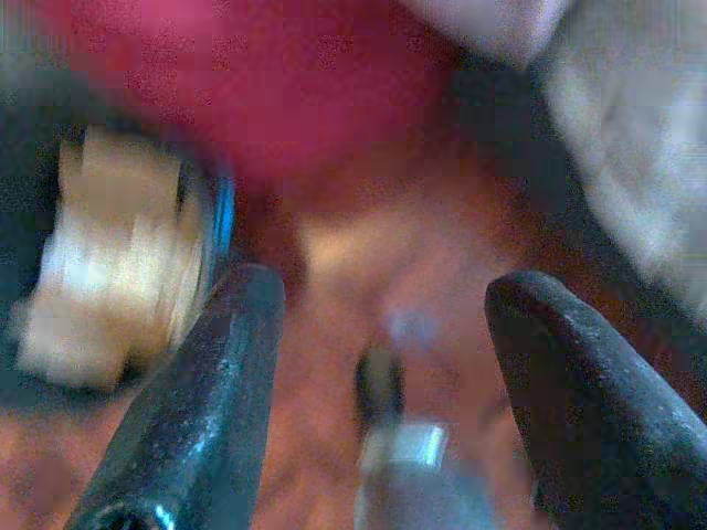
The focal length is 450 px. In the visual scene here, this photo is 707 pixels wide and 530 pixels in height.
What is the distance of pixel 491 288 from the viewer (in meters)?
0.10

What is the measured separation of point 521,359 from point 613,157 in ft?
1.19

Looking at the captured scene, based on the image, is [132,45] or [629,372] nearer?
[629,372]

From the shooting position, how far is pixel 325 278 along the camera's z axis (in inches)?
26.44

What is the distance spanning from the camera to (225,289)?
0.09m

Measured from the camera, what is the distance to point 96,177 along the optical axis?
474 mm

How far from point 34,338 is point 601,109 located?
0.62 meters

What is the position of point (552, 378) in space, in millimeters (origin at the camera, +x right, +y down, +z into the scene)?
(33, 19, 74)

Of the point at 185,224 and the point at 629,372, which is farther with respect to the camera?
the point at 185,224

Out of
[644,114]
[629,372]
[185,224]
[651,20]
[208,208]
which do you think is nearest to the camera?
[629,372]

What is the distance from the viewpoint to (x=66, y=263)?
0.54m

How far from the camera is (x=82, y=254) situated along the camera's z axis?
528 mm

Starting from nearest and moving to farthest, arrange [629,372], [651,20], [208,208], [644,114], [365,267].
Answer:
[629,372], [651,20], [644,114], [208,208], [365,267]

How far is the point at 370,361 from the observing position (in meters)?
0.65

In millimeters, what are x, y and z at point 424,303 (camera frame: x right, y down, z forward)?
(102, 53, 662)

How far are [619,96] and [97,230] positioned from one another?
53.9 cm

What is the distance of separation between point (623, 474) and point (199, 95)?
15.94 inches

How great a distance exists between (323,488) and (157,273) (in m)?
0.38

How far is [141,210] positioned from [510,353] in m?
0.49

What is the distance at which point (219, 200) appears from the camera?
1.486 ft

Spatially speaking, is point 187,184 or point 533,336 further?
point 187,184

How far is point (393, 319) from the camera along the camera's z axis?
2.156 ft

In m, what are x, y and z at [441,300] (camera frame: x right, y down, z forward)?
(0.127, 0.050, 0.662)
